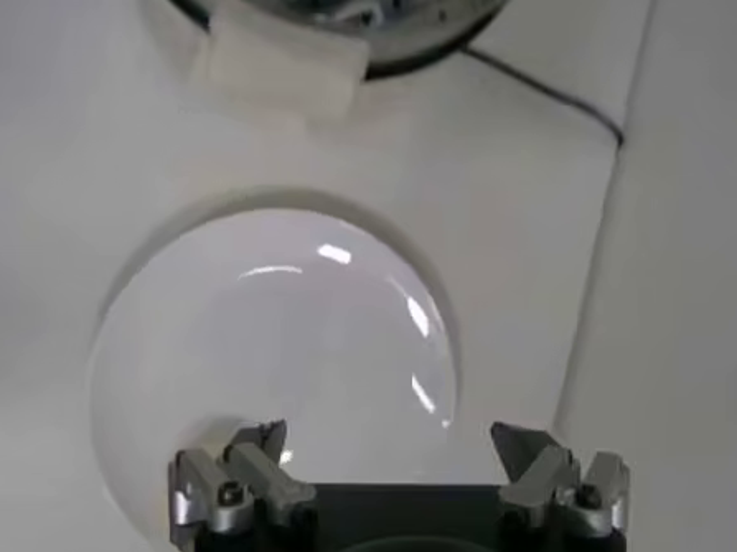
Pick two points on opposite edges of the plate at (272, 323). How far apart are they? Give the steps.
Actual span ≈ 30.4 cm
Opposite edges: (92, 420), (440, 311)
Span in the image = √((440 - 92)² + (420 - 311)²) = 365 px
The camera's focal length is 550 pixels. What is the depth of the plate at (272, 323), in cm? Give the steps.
Depth = focal length · actual span / span in the image = 550 · 30.4 / 365 = 45.8 cm
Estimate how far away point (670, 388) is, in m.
0.448
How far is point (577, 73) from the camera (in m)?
0.553
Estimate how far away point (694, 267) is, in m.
0.453
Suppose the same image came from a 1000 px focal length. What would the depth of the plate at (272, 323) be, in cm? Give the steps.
Depth = focal length · actual span / span in the image = 1000 · 30.4 / 365 = 83.3 cm
